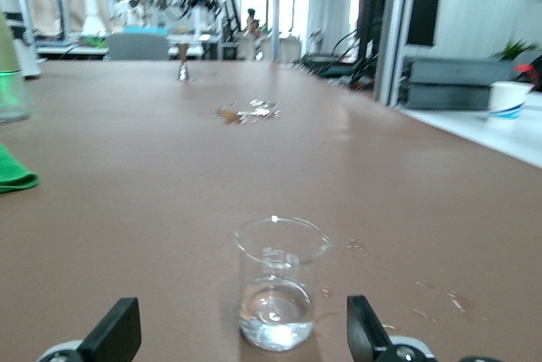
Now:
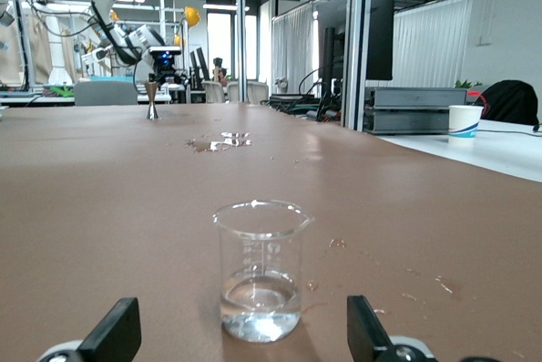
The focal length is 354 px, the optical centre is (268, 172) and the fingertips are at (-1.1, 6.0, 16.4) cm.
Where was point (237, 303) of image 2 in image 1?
[254, 312]
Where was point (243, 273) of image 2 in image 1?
[262, 280]
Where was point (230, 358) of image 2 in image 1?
out of view
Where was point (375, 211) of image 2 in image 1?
[398, 208]
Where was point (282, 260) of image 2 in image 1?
[300, 272]
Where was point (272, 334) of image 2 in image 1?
[286, 343]
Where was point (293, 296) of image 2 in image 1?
[307, 312]
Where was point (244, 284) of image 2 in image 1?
[262, 291]
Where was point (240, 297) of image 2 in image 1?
[257, 306]
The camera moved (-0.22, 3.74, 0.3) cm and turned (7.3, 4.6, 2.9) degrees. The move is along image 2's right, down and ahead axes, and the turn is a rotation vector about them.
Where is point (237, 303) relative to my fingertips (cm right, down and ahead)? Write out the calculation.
Same point in image 1: (254, 312)
Lens distortion: small
With the camera's turn undone = (254, 312) rotated by (-7.3, -4.6, -2.9) degrees = (232, 370)
Disparity in y = 370 - 303 = 67 px
Pixels from centre = 370 - 172 = 198 px
Depth = (focal length * move down - pixels from centre * move ahead) / disparity = (354 * 3.74 - 198 * 0.3) / 67 = (1323.96 - 59.4) / 67 = 1264.56 / 67 = 18.9 cm
Right of the camera = (x - centre x) * depth / focal length = (237 - 268) * 18.9 / 354 = -1.7 cm
Down from the camera = (y - centre y) * depth / focal length = (303 - 172) * 18.9 / 354 = 7.0 cm
Offset = (right, down, depth) - fingertips = (-1.7, 7.0, 18.9) - (-1.1, 6.0, 16.4) = (-0.6, 1.0, 2.5) cm
Between the fingers? no
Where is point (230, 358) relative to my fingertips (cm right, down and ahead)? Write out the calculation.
Same point in image 1: out of view, so can't triangulate
Depth by eye ≈ 16.8 cm
Right of the camera = (x - centre x) * depth / focal length = (230 - 268) * 16.8 / 354 = -1.8 cm
Down from the camera = (y - centre y) * depth / focal length = (358 - 172) * 16.8 / 354 = 8.8 cm
Offset = (right, down, depth) - fingertips = (-1.8, 8.8, 16.8) - (-1.1, 6.0, 16.4) = (-0.7, 2.8, 0.4) cm
Between the fingers? no
